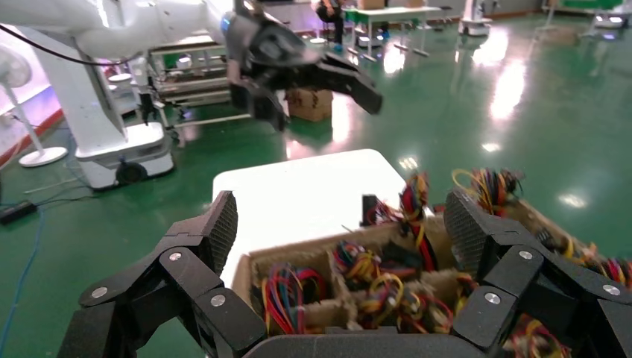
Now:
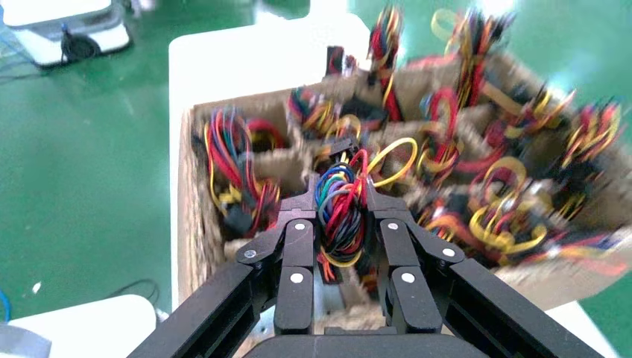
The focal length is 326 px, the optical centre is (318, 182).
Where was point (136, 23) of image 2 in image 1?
[179, 151]
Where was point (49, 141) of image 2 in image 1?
[87, 258]
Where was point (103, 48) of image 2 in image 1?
[149, 174]
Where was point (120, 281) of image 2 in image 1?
out of view
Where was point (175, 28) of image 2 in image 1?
[213, 155]
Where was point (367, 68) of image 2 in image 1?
[400, 220]
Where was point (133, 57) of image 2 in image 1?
[173, 180]
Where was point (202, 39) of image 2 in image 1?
[243, 173]
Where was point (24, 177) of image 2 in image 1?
[57, 295]
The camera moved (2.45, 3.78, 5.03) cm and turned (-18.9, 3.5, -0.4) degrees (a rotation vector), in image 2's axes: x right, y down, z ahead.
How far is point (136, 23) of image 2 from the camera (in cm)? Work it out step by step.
Same point in image 1: (179, 151)
Lens distortion: small
Without the rotation = (179, 151) rotated by (18.9, -3.5, 0.4) degrees = (141, 30)
Parallax in y = 30 - 23 = 7 px, too small to triangulate
Estimated depth ≈ 225.7 cm
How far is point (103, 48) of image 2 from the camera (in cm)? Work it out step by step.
Same point in image 1: (149, 174)
Lens distortion: small
Without the rotation = (149, 174) rotated by (18.9, -3.5, 0.4) degrees = (110, 57)
Parallax in y = 57 - 48 = 9 px, too small to triangulate
Estimated depth ≈ 198.1 cm
